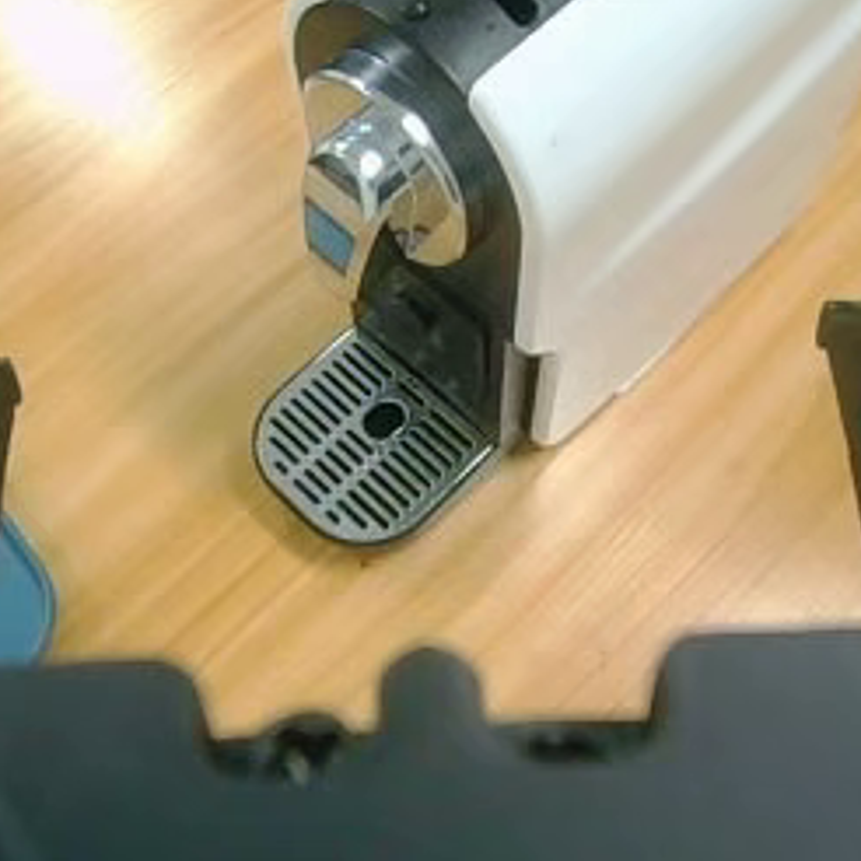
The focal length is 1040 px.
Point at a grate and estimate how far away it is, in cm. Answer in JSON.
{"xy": [362, 442], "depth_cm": 42.0}
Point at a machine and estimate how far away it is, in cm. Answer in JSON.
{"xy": [579, 75], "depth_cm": 25.8}
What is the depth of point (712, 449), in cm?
43.9
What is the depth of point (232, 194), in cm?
50.3
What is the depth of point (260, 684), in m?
0.41
